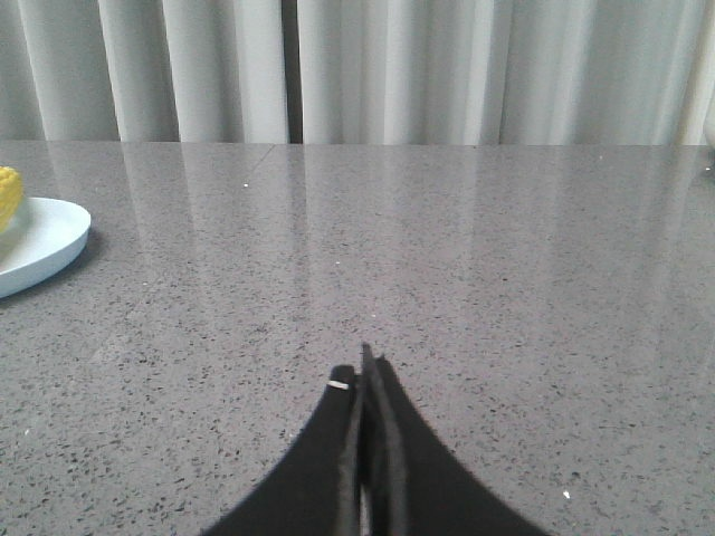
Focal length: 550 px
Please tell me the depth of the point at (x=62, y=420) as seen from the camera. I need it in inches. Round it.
Approx. 10 in
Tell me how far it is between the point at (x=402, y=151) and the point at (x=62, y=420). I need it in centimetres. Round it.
Approx. 55 cm
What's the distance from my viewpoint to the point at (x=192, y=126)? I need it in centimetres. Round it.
Approx. 77 cm
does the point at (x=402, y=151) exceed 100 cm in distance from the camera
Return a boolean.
False
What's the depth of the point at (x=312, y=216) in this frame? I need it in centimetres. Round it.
Approx. 49 cm
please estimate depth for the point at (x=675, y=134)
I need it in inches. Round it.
Approx. 29 in
